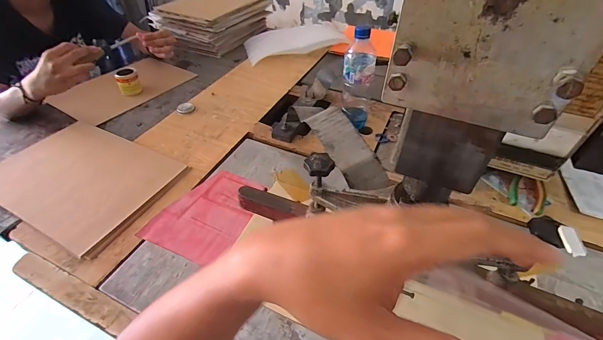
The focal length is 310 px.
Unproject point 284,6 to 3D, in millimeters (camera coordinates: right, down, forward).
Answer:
(-96, -934, 1753)

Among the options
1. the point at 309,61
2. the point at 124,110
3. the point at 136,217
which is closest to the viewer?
the point at 136,217

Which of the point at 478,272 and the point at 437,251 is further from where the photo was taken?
the point at 478,272

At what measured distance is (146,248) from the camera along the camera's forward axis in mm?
495

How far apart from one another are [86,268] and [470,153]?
0.550 meters

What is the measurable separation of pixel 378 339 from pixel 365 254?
0.044 metres

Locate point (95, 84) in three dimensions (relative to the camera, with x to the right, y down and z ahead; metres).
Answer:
(-0.534, -0.222, 0.793)

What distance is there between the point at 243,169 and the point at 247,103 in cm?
27.0

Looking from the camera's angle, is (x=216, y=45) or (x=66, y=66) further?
(x=216, y=45)

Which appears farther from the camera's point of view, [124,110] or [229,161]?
[124,110]

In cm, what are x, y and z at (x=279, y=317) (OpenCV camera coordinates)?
(-3.0, 20.3, 42.2)

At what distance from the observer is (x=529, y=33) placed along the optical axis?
0.179m

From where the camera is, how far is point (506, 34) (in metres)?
0.184

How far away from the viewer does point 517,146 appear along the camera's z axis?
19.72 inches

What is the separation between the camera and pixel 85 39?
1159 millimetres

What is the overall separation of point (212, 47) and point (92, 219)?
2.435ft

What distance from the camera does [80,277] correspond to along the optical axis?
467 mm

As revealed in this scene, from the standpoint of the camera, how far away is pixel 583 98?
423 mm

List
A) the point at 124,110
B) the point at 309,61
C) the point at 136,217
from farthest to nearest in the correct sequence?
the point at 309,61, the point at 124,110, the point at 136,217

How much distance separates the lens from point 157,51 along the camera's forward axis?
2.741ft

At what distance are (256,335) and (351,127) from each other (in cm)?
32.8

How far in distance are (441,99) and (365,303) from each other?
6.05 inches

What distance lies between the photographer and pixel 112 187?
56.1cm
